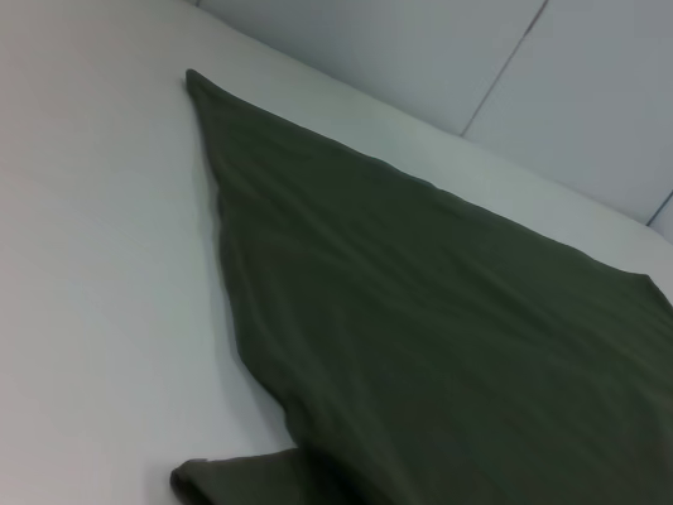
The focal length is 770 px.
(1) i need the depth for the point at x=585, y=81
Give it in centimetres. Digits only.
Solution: 107.8
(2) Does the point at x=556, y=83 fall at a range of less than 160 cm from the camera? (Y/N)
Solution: Y.
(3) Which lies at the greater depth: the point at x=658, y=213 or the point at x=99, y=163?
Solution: point at x=658, y=213
